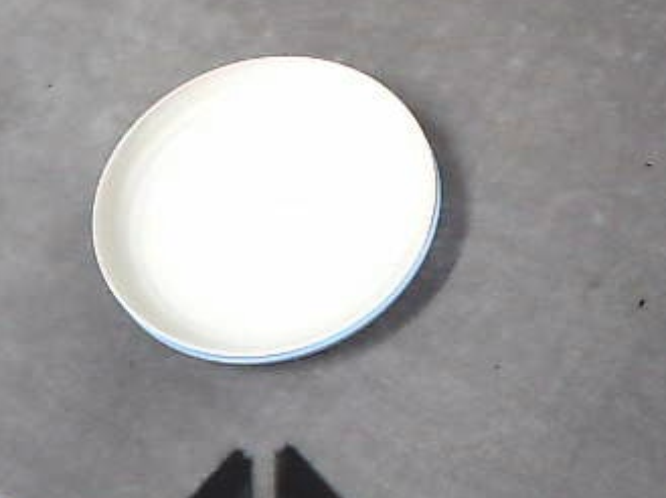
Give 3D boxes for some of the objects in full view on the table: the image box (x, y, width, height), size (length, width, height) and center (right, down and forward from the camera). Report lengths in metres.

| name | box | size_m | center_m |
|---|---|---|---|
| white plate | [93, 57, 348, 307] | [0.202, 0.194, 0.025] | [-0.043, -0.026, 0.538] |

